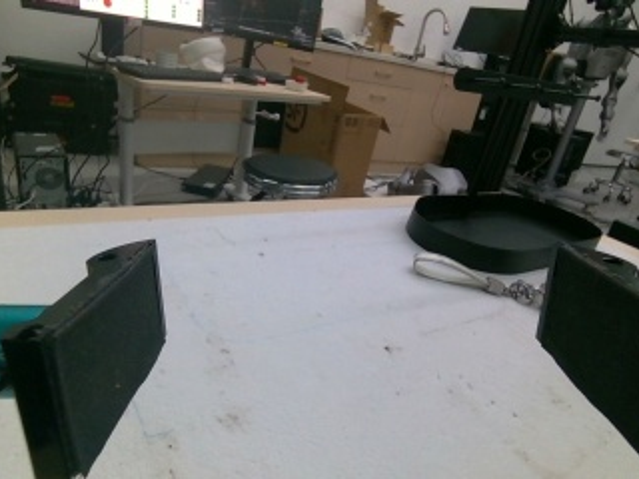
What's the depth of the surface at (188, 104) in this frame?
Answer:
2.52 m
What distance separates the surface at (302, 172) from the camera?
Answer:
1.45 m
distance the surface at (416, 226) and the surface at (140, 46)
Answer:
1.71 m
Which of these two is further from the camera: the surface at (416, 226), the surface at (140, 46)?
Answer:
the surface at (140, 46)
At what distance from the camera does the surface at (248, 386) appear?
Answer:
0.26 m
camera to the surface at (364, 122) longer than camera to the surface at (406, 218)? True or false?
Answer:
true
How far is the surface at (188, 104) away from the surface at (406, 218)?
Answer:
2.24 m
